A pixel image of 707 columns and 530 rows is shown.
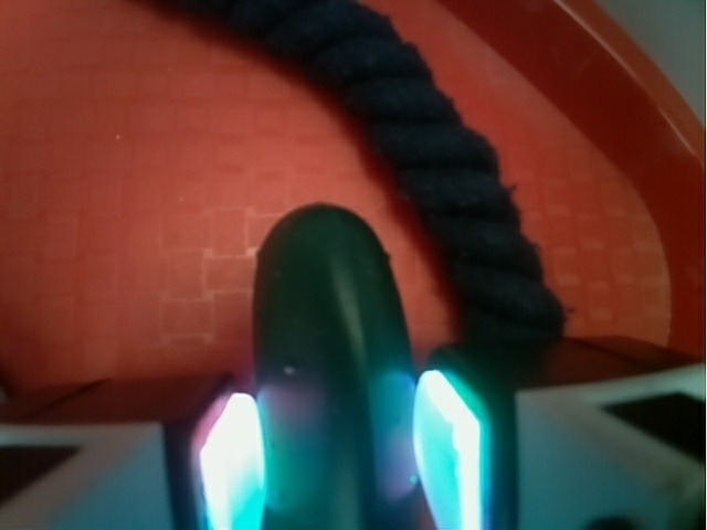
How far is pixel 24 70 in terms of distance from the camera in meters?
0.076

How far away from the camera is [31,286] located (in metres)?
0.073

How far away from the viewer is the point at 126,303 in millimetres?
76

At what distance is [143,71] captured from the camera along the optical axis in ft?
0.263

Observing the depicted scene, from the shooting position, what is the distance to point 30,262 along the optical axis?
7.4cm

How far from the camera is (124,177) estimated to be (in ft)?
0.255

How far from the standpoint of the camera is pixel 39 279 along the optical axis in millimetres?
74

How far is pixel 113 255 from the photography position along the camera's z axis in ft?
0.250

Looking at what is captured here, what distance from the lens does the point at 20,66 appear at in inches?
3.00
